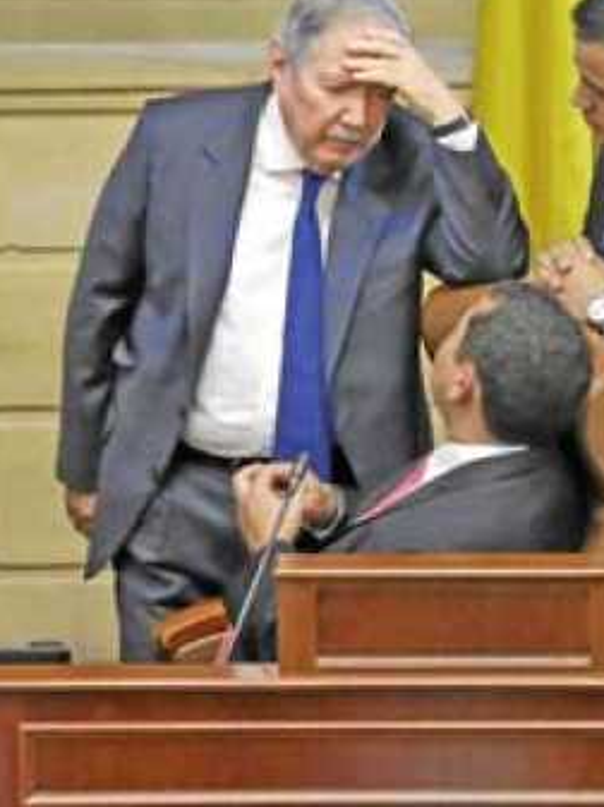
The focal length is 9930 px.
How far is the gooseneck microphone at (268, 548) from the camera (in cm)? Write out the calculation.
Opposite edges: (307, 460), (222, 665)
Actual size across the line of sight ≈ 30.0 cm
Size in the image = √((307 - 222)² + (665 - 460)²) = 222 px
Distance from the camera = focal length · actual size / size in the image = 9930 · 30.0 / 222 = 1341.9 cm
